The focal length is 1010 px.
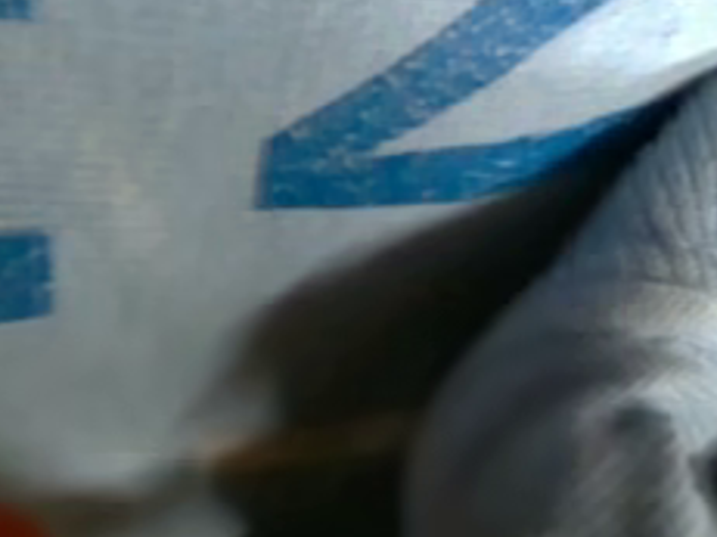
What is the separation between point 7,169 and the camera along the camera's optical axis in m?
0.058

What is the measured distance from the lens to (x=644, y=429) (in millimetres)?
70

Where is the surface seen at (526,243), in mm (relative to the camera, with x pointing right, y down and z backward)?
(13, -2, -79)

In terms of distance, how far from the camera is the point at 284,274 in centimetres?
7.2

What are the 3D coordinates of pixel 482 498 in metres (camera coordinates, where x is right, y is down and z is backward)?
(0.009, 0.017, -0.076)

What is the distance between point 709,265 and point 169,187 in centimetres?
3.9

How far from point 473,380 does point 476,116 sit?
23 mm

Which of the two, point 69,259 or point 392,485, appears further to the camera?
point 392,485

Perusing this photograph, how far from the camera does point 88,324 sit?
6.9cm

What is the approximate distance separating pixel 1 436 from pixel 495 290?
4.0cm

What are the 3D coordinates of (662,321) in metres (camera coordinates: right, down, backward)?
(0.022, 0.004, -0.072)

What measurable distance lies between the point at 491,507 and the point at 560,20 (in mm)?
36

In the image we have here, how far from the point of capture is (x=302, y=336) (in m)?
0.079

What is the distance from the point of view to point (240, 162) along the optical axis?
0.063 m

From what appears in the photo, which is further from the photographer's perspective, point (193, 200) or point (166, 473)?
point (166, 473)

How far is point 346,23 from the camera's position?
58mm

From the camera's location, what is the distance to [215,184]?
6.4 cm

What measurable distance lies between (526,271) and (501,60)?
0.023 meters

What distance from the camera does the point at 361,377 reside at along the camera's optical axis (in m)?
0.086

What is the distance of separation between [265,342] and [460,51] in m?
0.028
